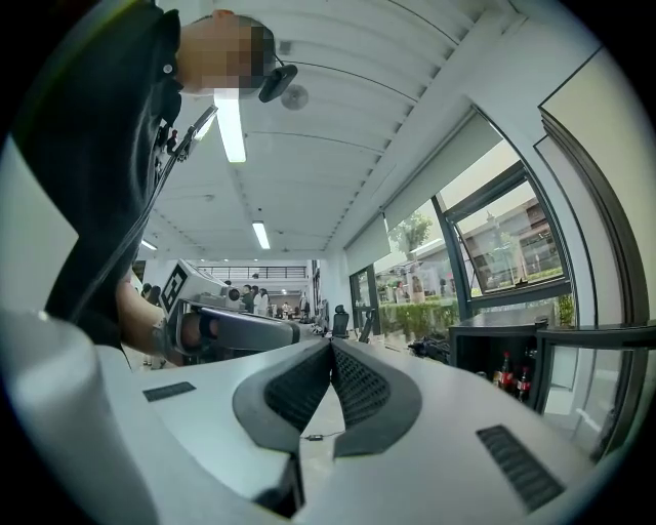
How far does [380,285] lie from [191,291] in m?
2.641

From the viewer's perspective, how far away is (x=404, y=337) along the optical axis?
6.387 feet

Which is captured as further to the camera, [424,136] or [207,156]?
[207,156]

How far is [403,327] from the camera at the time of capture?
1.992m

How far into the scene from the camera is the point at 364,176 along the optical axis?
2.040 meters

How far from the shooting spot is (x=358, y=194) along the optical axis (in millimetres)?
2411

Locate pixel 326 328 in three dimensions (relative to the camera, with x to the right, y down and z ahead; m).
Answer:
(-0.116, 1.961, 4.322)

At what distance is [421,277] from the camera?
5.616ft

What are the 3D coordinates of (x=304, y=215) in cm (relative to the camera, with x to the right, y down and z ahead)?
(-49.4, -89.4, 291.0)

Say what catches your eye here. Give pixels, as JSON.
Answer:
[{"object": "open fridge", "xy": [502, 342]}]

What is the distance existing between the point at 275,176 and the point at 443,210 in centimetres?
208.8

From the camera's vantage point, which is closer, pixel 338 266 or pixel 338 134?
pixel 338 134

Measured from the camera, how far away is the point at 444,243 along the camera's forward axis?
1366 millimetres

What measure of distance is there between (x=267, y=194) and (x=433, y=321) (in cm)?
287.1

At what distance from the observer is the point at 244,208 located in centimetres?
227.4

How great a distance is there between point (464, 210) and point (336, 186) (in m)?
1.715

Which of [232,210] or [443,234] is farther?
[232,210]

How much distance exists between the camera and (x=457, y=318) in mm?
1189
